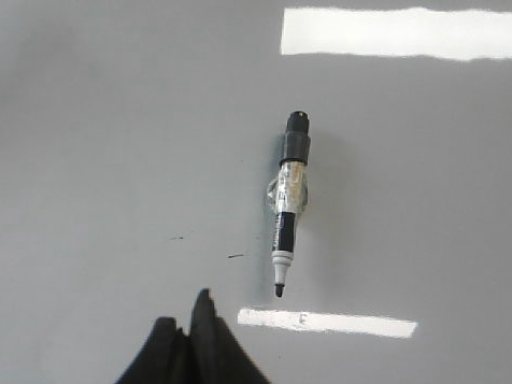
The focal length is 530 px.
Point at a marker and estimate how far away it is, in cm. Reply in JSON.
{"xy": [288, 198], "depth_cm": 36.9}
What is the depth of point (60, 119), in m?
0.41
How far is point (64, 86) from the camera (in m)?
0.42
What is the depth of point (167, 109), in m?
0.41
